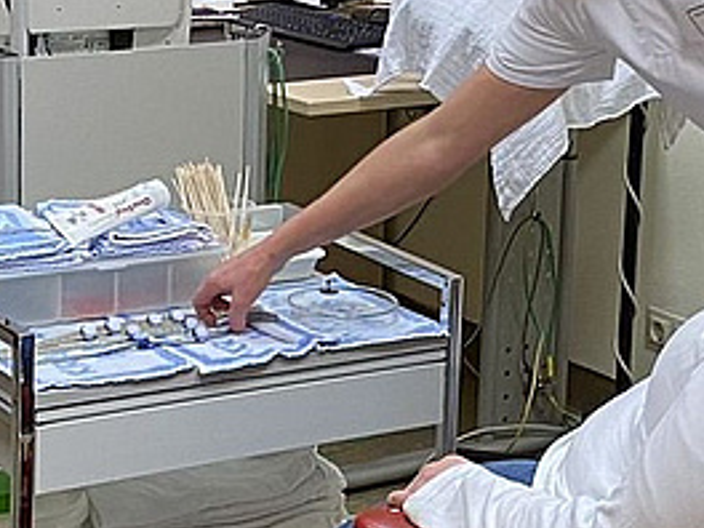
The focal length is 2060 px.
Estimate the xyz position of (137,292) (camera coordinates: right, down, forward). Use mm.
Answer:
(-238, 31, 2282)

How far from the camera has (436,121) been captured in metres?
2.32

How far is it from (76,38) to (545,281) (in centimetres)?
133

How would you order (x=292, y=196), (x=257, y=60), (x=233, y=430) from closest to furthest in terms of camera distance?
1. (x=233, y=430)
2. (x=257, y=60)
3. (x=292, y=196)

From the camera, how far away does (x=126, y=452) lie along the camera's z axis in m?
2.09

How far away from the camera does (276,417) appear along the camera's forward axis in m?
2.18

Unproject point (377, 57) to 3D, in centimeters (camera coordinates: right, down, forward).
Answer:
(4, -36, 353)

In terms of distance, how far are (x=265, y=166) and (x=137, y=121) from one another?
471 mm

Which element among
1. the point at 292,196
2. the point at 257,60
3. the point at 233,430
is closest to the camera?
the point at 233,430

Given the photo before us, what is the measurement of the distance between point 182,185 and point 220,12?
1240 millimetres

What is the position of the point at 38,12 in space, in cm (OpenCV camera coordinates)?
(-39, -31, 255)

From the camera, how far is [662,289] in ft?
11.8

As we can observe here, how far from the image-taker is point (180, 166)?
2618mm

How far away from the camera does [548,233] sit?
370cm

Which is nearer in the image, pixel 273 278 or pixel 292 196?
pixel 273 278

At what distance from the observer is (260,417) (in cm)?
217

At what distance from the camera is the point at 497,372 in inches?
142

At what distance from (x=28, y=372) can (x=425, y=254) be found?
2190mm

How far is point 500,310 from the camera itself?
366cm

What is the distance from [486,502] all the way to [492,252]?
7.22ft

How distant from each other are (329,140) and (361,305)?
172cm
